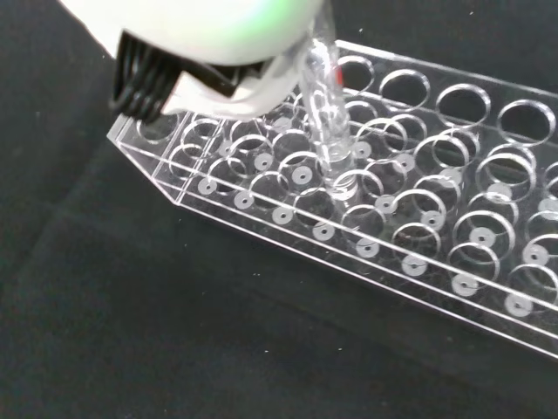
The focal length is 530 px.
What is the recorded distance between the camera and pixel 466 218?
0.26m

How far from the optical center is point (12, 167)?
1.094 feet

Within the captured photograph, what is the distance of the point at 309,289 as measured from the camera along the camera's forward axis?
0.27 m

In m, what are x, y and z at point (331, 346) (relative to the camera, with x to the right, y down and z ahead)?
(0.024, 0.064, 0.252)

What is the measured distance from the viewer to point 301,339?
0.26 meters

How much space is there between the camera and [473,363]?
238mm

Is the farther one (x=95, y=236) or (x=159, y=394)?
(x=95, y=236)

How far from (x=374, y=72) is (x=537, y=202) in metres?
0.10

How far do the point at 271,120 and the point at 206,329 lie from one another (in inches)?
4.75

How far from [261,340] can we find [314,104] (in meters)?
0.12

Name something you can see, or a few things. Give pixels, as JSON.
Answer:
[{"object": "clear test tube", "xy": [329, 122]}, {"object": "clear plastic rack", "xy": [436, 236]}]

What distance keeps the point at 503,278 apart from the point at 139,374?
180 mm

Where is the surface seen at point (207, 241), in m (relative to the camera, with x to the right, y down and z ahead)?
(-0.040, 0.017, 0.287)

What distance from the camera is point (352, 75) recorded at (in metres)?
0.30

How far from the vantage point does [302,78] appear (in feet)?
0.62

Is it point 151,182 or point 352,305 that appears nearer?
point 352,305

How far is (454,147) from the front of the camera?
274mm

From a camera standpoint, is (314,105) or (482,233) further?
(482,233)
